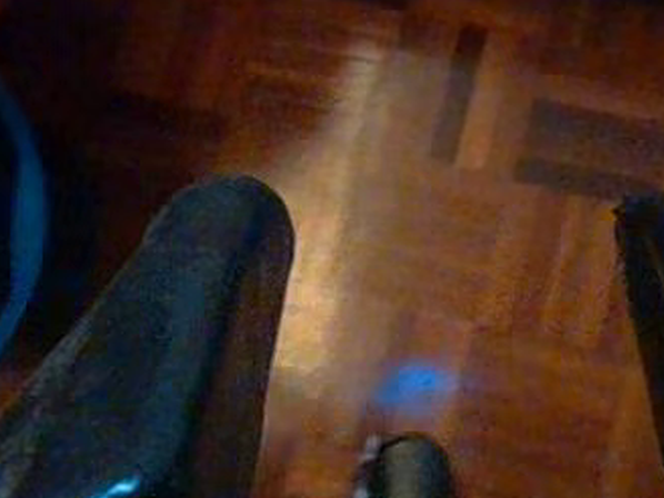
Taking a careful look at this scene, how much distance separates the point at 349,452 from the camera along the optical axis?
0.700 m

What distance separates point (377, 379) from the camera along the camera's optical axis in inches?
27.14

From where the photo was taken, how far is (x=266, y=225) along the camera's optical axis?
89mm

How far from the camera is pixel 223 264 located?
0.249 feet

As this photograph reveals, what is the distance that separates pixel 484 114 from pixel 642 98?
13.1cm

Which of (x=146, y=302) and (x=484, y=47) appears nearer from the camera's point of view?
(x=146, y=302)

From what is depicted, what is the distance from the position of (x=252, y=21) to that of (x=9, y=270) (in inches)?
11.41

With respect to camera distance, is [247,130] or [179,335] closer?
[179,335]

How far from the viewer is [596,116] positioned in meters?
0.647

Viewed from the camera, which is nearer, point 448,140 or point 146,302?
point 146,302

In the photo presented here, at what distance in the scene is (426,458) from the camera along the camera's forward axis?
66.8 cm

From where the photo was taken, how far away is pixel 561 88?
25.71 inches

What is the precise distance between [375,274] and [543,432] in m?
0.187

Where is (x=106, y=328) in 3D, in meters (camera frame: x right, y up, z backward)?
(-0.018, -0.006, -0.068)

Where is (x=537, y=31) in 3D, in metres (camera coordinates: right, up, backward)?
(0.172, 0.182, -0.657)

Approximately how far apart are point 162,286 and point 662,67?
651 mm

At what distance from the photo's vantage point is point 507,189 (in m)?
0.664

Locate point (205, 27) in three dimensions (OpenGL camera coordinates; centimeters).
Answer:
(-11.5, 20.3, -74.7)

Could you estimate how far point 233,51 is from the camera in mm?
735

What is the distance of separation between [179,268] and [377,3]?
656 millimetres

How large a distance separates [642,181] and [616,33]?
0.413 feet
